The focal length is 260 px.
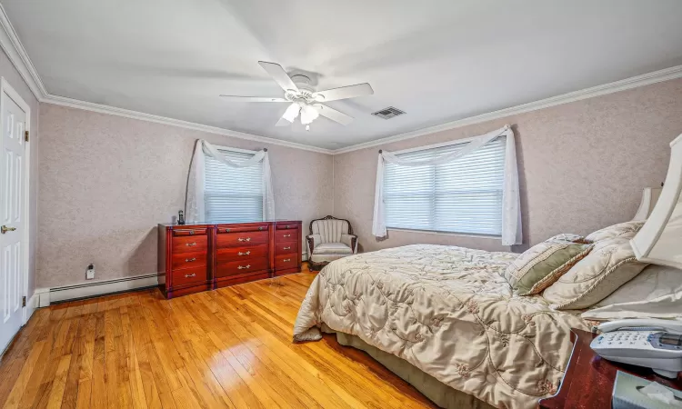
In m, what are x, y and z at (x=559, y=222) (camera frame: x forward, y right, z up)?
(2.93, 2.43, -0.20)

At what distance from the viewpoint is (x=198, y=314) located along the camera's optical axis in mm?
2770

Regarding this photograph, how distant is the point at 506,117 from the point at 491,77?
3.56ft

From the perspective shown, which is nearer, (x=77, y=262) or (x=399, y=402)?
(x=399, y=402)

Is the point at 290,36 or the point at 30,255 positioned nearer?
the point at 290,36

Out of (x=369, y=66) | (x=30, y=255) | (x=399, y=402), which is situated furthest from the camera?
(x=30, y=255)

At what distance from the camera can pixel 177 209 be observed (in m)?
3.83

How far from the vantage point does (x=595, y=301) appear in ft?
4.13

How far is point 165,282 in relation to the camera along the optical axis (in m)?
3.25

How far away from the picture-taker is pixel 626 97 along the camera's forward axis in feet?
8.38

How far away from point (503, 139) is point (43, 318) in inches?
215

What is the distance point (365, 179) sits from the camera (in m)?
5.02

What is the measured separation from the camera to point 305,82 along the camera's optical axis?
242cm

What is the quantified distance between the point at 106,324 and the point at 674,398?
363cm

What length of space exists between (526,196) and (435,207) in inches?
47.5

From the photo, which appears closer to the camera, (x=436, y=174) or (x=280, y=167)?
(x=436, y=174)

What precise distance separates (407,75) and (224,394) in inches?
112

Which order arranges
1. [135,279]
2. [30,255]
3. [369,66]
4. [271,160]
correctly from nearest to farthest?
[369,66] < [30,255] < [135,279] < [271,160]

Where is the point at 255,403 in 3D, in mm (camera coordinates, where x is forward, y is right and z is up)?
(1564, -510, -1179)

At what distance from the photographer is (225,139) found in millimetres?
4273

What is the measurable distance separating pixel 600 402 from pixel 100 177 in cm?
456

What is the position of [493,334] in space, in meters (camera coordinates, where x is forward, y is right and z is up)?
(1.37, 0.79, -0.67)

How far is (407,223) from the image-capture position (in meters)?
4.40
